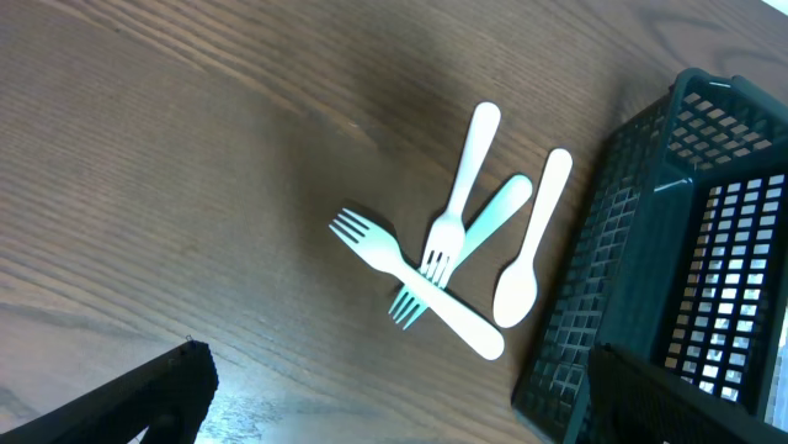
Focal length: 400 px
For alignment with the white fork @ (x=447, y=232), the direction of travel is right.
Relative to the camera, the dark basket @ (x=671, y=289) sits at a depth of 34.1 centimetres.
Aligning the TCP with the dark basket requires a shift to the right.
Compared with the fingertips, the spoon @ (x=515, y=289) sits off to the side by 9.3 centimetres to the right.
